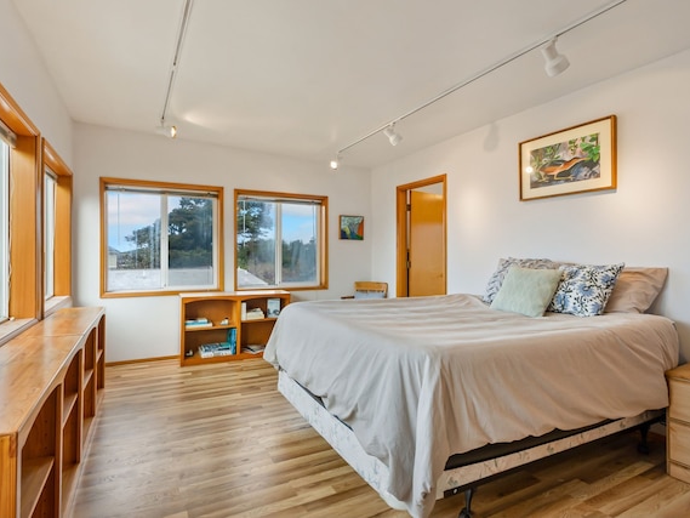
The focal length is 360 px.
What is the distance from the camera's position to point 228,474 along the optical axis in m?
1.94

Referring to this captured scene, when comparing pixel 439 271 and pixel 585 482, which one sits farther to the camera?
pixel 439 271

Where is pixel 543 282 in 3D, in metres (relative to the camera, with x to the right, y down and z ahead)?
(1.45, 0.17, 2.70)

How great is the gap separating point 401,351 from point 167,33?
2267 millimetres

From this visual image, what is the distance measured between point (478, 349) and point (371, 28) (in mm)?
1869

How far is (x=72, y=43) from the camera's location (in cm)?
218

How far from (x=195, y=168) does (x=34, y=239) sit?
7.01 feet

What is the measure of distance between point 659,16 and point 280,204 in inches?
150

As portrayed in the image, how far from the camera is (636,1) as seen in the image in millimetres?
1932

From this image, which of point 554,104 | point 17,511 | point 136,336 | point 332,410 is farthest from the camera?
point 136,336

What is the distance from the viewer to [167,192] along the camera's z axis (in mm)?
4039

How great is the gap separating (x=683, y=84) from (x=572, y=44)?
0.79m

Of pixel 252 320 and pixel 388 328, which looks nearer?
pixel 388 328

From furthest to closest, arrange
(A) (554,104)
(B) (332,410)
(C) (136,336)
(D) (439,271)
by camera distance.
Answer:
(D) (439,271) > (C) (136,336) > (A) (554,104) > (B) (332,410)

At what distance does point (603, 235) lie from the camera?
281 centimetres

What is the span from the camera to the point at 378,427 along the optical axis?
157cm

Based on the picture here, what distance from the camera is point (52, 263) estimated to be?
3308 millimetres

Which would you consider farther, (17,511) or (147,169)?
(147,169)

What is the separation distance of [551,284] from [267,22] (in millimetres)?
2552

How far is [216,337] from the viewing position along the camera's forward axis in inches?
168

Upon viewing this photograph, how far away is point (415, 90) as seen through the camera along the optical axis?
9.48 feet

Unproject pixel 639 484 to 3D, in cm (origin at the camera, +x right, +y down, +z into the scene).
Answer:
(157, 121, 199)

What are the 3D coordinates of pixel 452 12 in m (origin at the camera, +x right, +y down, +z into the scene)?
(0.59, -1.35, 1.99)
